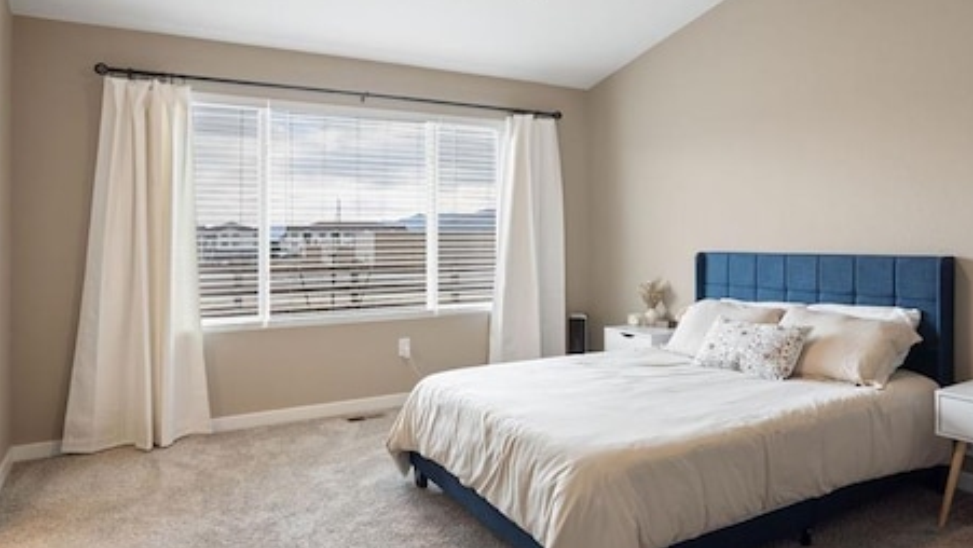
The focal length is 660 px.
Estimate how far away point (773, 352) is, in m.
3.37
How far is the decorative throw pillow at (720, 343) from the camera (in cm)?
360.4
